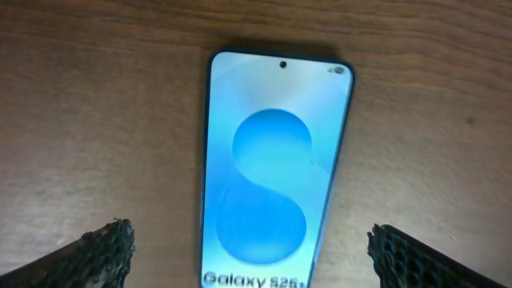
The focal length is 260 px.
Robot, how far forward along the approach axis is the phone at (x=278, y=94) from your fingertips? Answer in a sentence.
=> Counting only the direction the gripper points, the phone is ahead of the jaw tips by 2.5 inches.
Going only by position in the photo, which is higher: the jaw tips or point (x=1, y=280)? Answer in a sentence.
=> In the photo, the jaw tips appear higher than point (x=1, y=280).
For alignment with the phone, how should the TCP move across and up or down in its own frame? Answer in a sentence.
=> Lining up the fingers on the phone means moving them 0.5 inches to the right and 1.4 inches up.
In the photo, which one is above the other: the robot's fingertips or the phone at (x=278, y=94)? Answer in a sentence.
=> In the photo, the phone at (x=278, y=94) is above the robot's fingertips.
